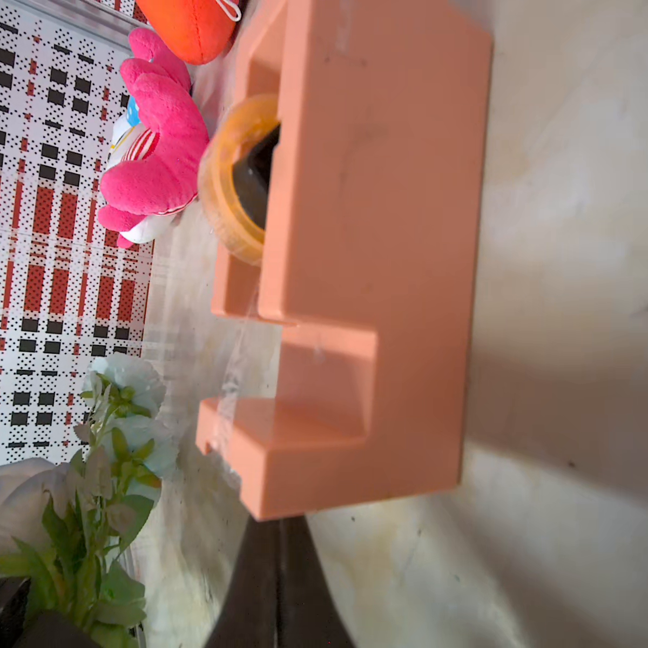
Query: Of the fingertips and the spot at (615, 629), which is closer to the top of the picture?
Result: the fingertips
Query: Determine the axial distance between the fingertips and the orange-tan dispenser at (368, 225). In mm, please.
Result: about 16 mm
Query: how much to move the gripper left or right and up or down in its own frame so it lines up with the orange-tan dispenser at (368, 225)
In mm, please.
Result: right by 20 mm, up by 70 mm
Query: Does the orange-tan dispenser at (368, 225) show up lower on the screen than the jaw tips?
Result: no
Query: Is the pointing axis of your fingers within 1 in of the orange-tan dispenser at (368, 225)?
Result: no
